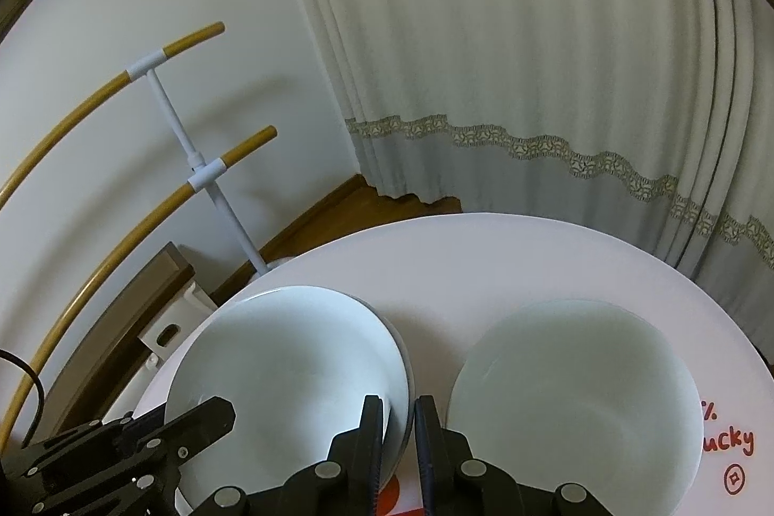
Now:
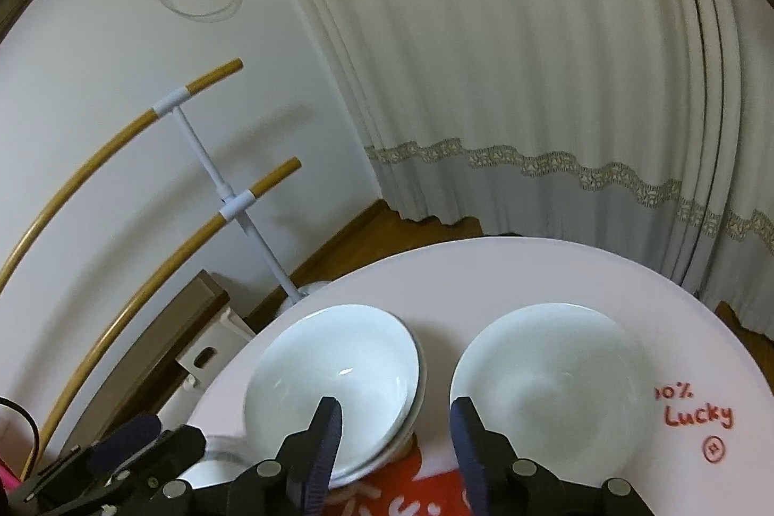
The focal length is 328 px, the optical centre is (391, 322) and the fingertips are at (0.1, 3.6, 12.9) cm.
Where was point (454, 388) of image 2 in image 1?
[456, 396]
